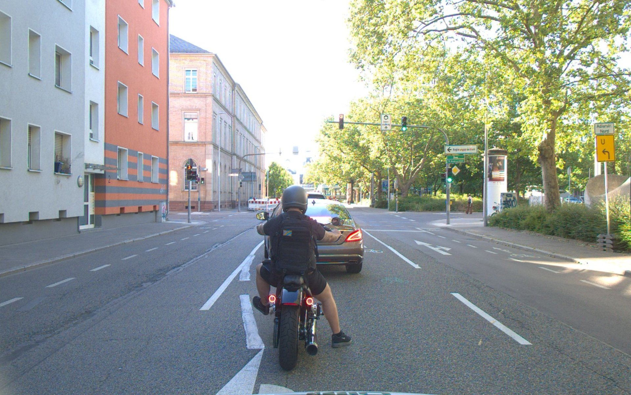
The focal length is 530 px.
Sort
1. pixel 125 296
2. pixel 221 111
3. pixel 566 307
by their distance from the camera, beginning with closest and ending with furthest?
pixel 566 307 < pixel 125 296 < pixel 221 111

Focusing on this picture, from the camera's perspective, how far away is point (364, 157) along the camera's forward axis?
70081mm

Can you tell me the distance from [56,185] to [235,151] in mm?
43382

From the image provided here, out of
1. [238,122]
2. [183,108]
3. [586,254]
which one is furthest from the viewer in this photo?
[238,122]

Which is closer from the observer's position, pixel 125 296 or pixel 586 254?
pixel 125 296

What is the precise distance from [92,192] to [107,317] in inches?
630

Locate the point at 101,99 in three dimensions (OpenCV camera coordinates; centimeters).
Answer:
(-888, -366, 2150)

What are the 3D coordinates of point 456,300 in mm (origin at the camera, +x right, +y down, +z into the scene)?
(2056, 1519, 8002)

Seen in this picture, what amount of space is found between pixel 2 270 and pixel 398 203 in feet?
155

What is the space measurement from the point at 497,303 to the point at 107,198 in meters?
18.3

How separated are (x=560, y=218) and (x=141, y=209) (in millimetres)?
19186

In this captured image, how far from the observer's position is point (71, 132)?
18.5 metres

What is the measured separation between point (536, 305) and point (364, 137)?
5290 cm

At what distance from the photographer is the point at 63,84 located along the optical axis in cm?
1868

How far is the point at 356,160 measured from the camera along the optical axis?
7870 cm

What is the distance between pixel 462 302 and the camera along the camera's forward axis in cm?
785

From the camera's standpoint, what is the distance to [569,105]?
21358 mm

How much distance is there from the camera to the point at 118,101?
2322cm

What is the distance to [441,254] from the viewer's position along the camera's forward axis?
14.3 meters

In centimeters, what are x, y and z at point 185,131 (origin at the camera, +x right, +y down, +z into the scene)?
(-1230, -548, 4840)

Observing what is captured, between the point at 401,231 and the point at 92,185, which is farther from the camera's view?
the point at 401,231

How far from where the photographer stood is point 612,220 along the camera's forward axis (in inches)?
613

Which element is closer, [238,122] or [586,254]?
[586,254]
